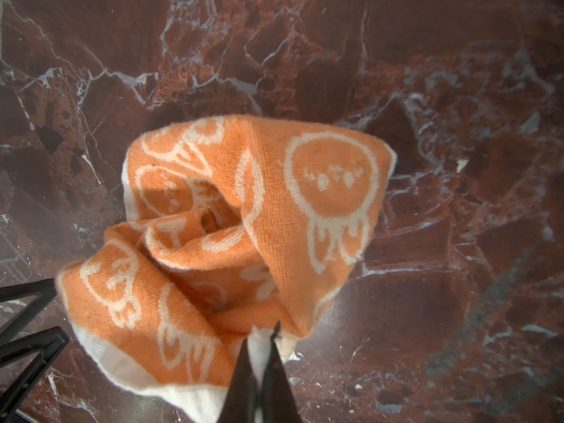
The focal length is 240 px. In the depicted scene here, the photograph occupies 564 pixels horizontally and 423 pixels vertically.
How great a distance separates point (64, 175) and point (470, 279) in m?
0.314

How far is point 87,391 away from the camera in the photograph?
0.281m

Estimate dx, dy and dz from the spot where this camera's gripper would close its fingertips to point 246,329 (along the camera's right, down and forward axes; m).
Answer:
(-0.007, 0.006, 0.027)

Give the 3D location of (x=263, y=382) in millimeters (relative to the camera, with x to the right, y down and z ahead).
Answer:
(-6, 47, 70)

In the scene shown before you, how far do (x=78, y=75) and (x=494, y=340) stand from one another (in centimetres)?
32.7

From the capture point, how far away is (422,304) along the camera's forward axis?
0.159m

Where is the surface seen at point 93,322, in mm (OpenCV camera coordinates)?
(-119, 65, 136)

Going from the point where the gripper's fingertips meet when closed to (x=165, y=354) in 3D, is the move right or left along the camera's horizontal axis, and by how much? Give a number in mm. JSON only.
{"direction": "left", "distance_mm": 51}

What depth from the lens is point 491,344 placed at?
156 millimetres

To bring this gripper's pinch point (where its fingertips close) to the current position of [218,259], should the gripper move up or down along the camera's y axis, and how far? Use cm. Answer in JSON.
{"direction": "up", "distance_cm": 2.6}

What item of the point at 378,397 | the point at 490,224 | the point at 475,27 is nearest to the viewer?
the point at 475,27

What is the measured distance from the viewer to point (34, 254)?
234 mm

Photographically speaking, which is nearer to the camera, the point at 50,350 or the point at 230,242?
the point at 230,242

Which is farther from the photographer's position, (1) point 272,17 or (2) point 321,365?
(2) point 321,365

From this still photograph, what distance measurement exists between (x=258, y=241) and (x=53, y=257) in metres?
0.266

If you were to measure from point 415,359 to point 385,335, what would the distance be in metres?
0.024

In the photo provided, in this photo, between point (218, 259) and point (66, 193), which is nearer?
point (218, 259)

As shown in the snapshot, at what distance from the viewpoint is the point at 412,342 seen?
0.167 meters

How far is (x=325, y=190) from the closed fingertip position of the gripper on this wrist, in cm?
6.7

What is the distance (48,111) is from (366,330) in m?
0.299

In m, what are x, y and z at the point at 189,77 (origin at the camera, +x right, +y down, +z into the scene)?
(-0.061, -0.082, 0.150)

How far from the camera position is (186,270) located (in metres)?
0.132

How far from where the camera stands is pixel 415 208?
0.144m

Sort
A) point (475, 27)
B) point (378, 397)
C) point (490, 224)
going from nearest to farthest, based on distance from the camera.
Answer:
point (475, 27)
point (490, 224)
point (378, 397)

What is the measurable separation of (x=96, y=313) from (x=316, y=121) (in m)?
0.173

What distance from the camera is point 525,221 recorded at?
136 millimetres

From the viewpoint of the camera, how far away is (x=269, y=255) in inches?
4.03
